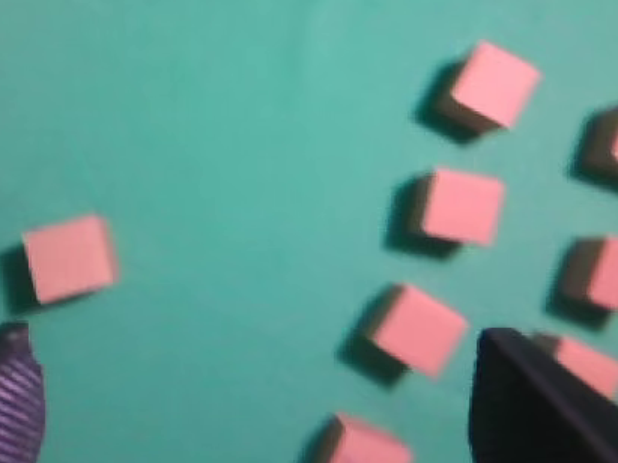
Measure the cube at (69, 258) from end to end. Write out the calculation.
True size ≈ 3.4 cm
Opposite edges: (31, 269), (112, 247)
Size in pixels = √((112 − 31)² + (269 − 247)²) = 84 px
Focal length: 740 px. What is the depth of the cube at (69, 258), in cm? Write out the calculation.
Distance = focal length × true size ÷ size in pixels = 740 × 3.4 ÷ 84 = 30.0 cm
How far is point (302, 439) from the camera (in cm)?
33.7
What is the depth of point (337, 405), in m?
0.34
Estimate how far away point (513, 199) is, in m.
0.35
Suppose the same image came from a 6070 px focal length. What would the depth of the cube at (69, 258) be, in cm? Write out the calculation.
Distance = focal length × true size ÷ size in pixels = 6070 × 3.4 ÷ 84 = 245.7 cm
